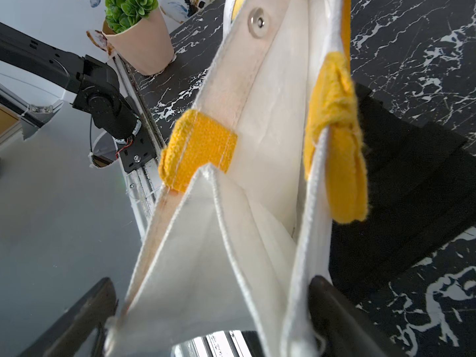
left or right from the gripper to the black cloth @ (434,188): right
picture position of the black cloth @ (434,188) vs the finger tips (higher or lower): higher
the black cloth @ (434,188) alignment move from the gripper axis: 0.255 m to the right, 0.052 m down
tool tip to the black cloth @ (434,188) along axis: 0.156 m
